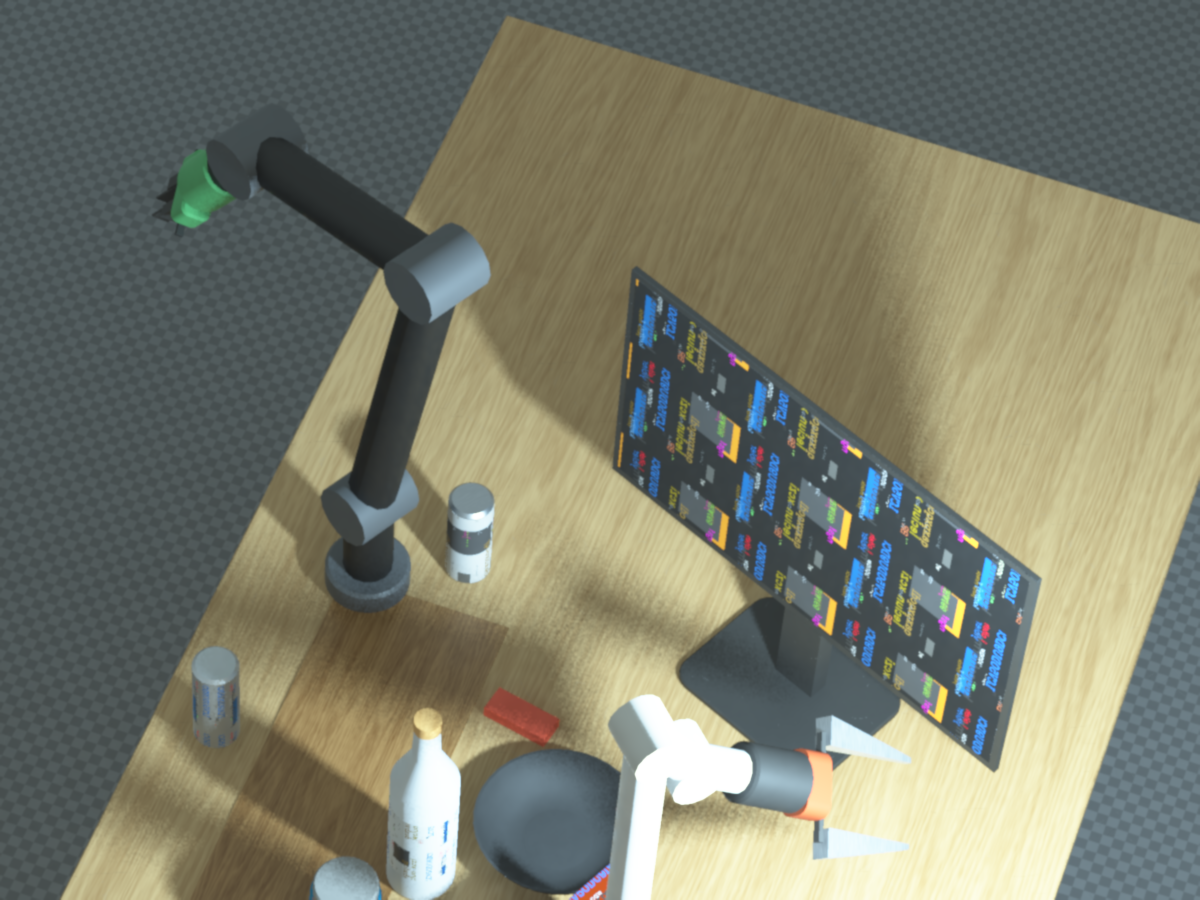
What distance separates point column 722, row 648 from the camera? Tell me briefly.
Roughly 5.29m.
Depth reading at the block at pixel column 521, row 717? Tell me briefly.
Somewhere near 5.21m.
I'd like the distance from the camera to the can at pixel column 216, row 696. Tell me briefly.
Roughly 5.09m from the viewpoint.
Camera-to-monitor at pixel column 816, row 548 range? Answer in a sentence.
The camera is 5.04m from the monitor at pixel column 816, row 548.
distance from camera to point column 764, row 433? Tell me briefly.
Estimated at 4.98m.
